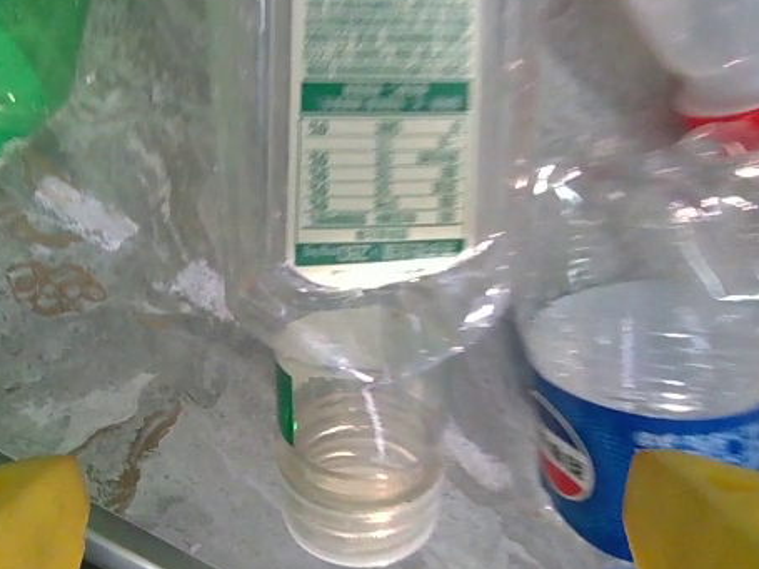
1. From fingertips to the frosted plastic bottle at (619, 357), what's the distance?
7.8 centimeters
